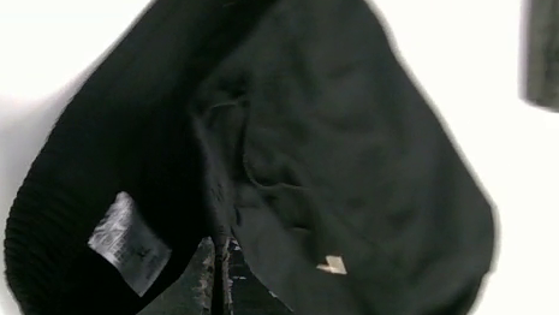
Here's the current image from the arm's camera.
(1) Can you tell me which is farther away, the cloth or the white label?
Solution: the cloth
(2) How wide does the white label measure?
Solution: ~3.0 cm
(3) The white label, length end to end?
Solution: ~4.7 cm
(4) Give the 3D distance separating the cloth near [350, 173] and the white label near [129, 243].
Solution: ~19.5 cm
